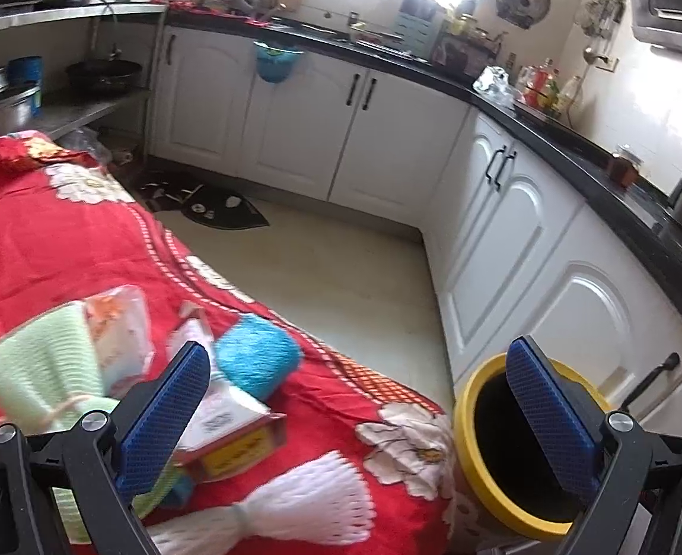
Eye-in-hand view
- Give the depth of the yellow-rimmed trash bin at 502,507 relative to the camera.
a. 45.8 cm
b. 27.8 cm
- b
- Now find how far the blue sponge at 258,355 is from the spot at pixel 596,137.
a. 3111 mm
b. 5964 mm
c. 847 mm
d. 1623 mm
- d
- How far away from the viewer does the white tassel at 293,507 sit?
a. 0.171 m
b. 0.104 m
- a
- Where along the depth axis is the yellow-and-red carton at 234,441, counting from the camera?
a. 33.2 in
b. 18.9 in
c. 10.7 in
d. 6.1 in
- d
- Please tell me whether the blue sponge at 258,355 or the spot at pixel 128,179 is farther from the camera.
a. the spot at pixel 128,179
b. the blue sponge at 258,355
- a
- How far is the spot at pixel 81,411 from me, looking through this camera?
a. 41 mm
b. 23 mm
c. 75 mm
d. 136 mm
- d
